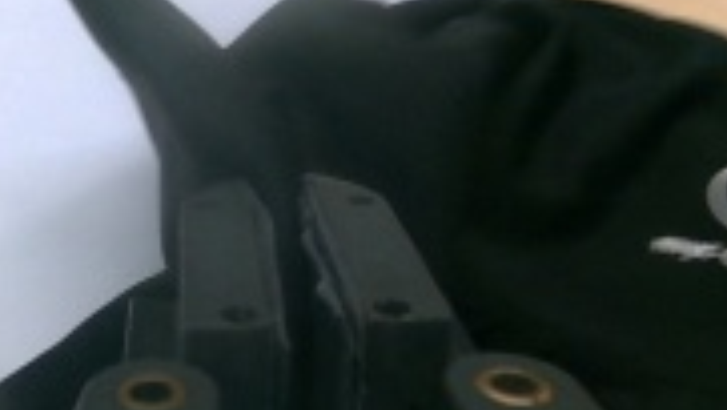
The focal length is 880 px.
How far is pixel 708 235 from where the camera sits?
21.8 centimetres

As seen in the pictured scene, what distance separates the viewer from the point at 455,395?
7.1 centimetres

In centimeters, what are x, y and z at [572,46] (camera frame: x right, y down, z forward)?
(5.5, -4.3, 25.1)

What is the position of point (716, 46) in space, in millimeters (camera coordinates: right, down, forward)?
(94, -44, 260)

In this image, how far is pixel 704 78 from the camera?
249mm

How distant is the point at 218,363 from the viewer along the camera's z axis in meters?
0.077

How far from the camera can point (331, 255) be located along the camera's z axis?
0.303 feet

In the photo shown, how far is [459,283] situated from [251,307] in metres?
0.122

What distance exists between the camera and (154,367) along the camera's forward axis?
0.235ft

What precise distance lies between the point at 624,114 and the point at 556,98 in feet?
0.056

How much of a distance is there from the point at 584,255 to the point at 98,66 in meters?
0.143

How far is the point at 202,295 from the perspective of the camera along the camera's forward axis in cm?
8.2

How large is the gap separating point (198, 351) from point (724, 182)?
0.600ft

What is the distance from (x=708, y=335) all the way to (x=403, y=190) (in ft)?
0.234

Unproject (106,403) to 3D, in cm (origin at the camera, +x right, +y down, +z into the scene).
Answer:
(-2.0, 1.6, 6.7)

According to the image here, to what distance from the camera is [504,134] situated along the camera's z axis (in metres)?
0.218

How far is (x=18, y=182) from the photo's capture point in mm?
219
